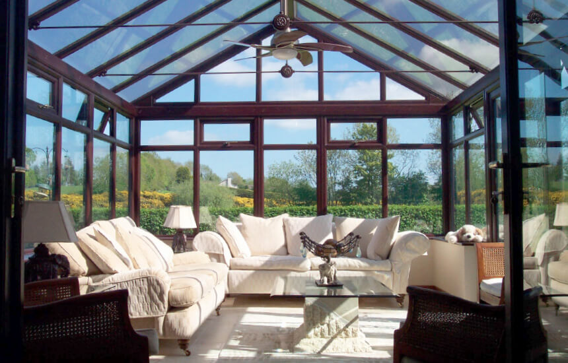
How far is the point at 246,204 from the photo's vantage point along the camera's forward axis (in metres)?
6.75

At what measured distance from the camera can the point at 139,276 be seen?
327 centimetres

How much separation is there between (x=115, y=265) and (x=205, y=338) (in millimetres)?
959

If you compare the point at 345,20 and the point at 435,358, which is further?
the point at 345,20

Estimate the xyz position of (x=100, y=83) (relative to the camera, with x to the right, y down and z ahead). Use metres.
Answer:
(-2.18, -1.16, 5.57)

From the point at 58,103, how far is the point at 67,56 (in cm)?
53

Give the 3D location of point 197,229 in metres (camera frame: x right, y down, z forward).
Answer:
(-1.22, 0.68, 6.66)

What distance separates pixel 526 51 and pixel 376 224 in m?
4.49

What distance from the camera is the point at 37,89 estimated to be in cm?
426

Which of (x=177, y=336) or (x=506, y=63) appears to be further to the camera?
(x=177, y=336)

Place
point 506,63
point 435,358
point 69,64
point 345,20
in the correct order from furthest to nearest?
1. point 345,20
2. point 69,64
3. point 435,358
4. point 506,63

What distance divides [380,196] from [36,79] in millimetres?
4491

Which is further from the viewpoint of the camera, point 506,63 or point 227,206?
point 227,206

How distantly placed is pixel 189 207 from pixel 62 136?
1.92 m

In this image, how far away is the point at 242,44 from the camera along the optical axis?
4074 mm

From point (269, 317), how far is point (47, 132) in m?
2.74

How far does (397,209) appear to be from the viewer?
21.7 ft

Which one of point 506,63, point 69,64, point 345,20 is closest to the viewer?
point 506,63

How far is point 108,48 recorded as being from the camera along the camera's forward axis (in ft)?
16.8

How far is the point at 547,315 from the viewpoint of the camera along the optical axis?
63.2 inches

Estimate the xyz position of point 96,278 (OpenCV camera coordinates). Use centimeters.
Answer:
(-138, 72, 348)

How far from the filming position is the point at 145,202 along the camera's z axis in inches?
264

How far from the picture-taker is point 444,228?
655 centimetres
